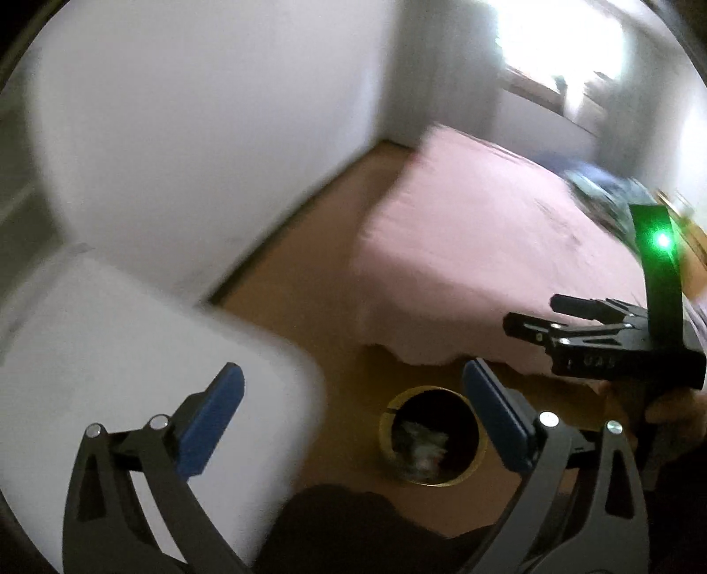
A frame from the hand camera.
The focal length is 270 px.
### How much greater is the camera distance to the brown floor at (309, 274) than to the white tabletop at (132, 375)? Use millimetres. Reply in plain English.
The brown floor at (309, 274) is 1007 mm farther back.

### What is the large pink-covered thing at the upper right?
It is a bed with a pink cover.

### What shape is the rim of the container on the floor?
The rim of the container is round.

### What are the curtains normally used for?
They are used to block light and give privacy at a window.

